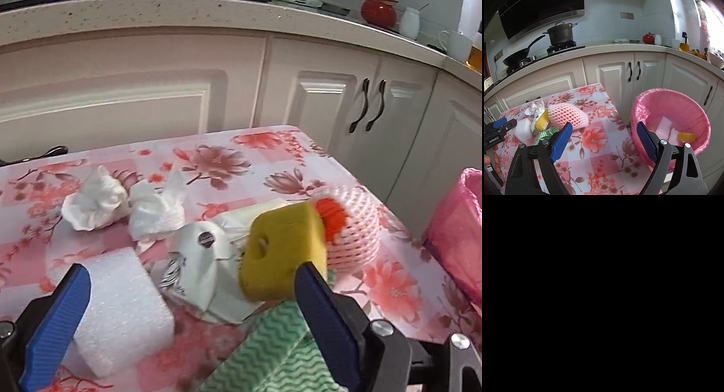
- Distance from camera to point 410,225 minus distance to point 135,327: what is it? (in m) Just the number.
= 0.735
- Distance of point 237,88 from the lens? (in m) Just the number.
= 0.454
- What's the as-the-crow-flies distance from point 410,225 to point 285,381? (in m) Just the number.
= 0.884
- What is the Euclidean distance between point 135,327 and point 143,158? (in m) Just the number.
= 0.258
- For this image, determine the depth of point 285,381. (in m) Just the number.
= 0.188
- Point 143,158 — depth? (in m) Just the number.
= 0.375
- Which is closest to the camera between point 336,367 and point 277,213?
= point 336,367
